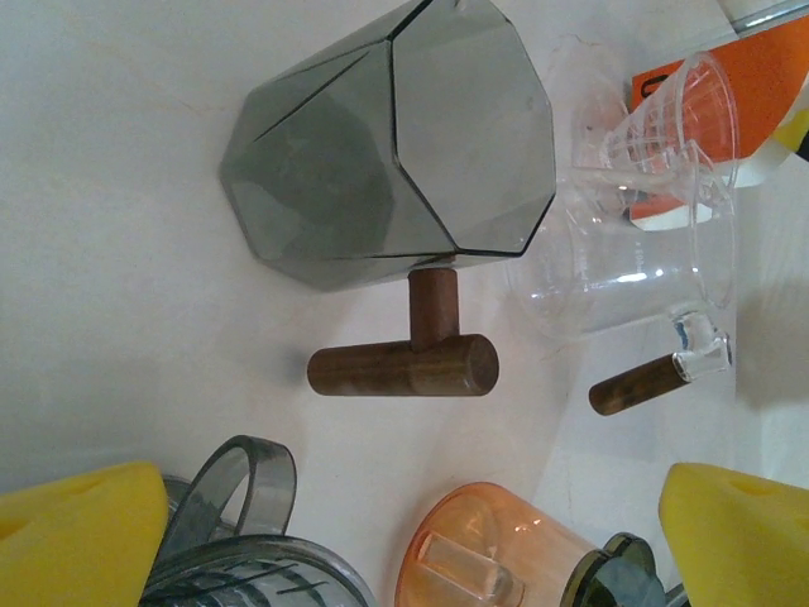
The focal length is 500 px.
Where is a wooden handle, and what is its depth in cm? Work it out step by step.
Location: (655, 378)
Opposite edges: (591, 405), (677, 369)
Size in pixels = √((677 - 591)² + (405 - 369)²) = 93 px
Real size ≈ 5.9 cm
Depth = focal length · real size / size in pixels = 500 · 5.9 / 93 = 31.7 cm
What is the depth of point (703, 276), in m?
0.26
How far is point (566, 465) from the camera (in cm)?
36.3
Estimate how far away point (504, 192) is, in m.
0.16
